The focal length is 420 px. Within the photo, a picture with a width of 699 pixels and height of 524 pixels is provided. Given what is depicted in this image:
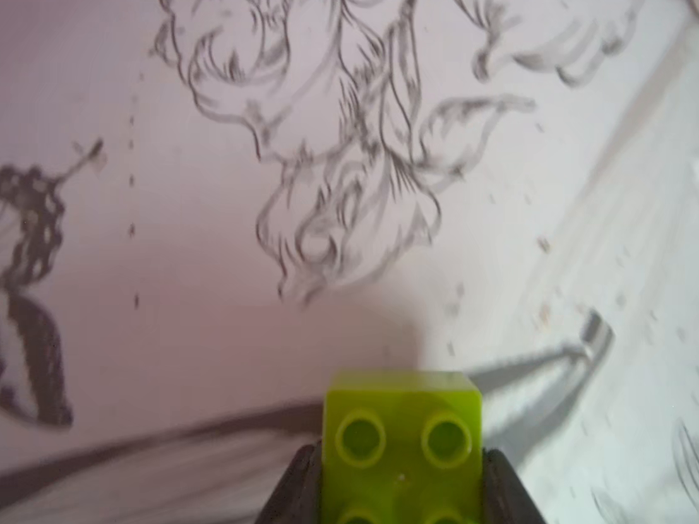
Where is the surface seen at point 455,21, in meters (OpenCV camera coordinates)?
(0.029, -0.062, 0.111)

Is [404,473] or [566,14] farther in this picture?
[566,14]

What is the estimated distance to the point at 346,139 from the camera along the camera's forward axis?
0.369ft

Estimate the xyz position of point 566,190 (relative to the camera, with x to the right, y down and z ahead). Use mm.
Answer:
(61, -19, 112)

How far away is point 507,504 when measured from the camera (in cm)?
7.3

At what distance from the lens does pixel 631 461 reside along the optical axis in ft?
0.371

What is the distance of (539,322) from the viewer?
11.3 centimetres

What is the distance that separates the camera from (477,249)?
0.112m

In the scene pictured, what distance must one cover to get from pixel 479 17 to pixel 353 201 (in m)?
0.060

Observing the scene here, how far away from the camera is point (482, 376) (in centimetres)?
11.3

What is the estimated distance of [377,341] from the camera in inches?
4.47

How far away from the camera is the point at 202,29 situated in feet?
0.369

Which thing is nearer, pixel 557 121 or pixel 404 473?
pixel 404 473

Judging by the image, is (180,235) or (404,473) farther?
(180,235)

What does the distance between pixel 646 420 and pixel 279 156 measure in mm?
122

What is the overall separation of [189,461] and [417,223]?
3.16 inches

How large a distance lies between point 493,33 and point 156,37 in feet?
0.293

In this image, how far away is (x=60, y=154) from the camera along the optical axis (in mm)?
114

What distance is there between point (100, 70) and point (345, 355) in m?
0.092

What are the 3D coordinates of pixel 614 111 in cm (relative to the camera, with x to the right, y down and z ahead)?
(7.6, -4.0, 11.1)

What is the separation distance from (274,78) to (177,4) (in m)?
0.030
